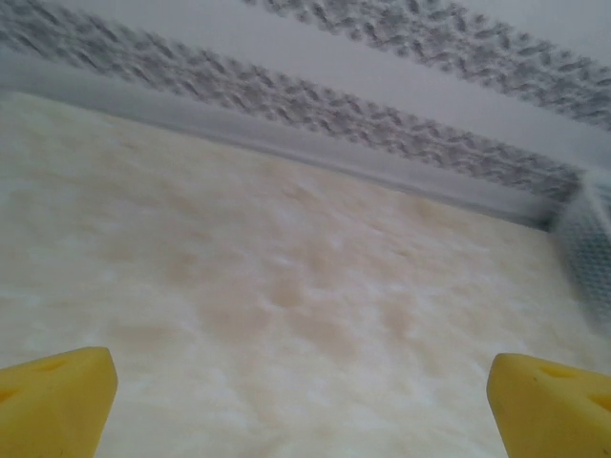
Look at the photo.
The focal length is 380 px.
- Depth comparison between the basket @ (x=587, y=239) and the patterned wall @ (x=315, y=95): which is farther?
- The farther one is the basket.
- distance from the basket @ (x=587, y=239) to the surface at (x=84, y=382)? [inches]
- That's roughly 27.4 inches.
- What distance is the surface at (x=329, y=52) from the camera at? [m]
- I'd estimate 0.423 meters.
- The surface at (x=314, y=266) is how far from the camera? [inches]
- 16.7 inches.
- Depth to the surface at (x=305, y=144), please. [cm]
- 52.0 centimeters, roughly.
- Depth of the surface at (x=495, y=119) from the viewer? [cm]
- 49.4 centimeters.
